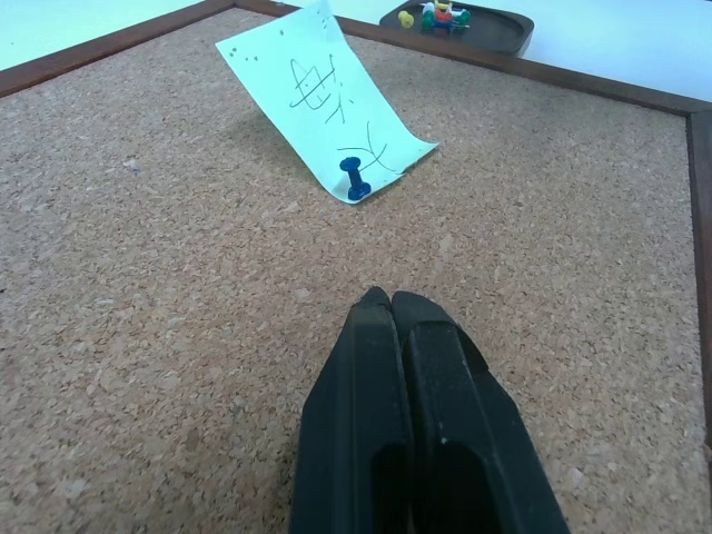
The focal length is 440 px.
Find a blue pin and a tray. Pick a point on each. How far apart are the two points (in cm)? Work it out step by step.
Blue pin: pixel (354, 179), depth ≈ 13.7 cm
Tray: pixel (490, 27), depth ≈ 27.8 cm
Gap in the image plane ≈ 15.6 cm
Depth gap = 27.8 - 13.7 = 14.1 cm
Straight-line distance = sqrt(gap in the image plane^2 + depth gap^2) = sqrt(15.6^2 + 14.1^2) = 21.0 cm
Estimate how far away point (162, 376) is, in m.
0.10
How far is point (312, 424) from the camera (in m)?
0.07
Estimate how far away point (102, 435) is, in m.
0.09
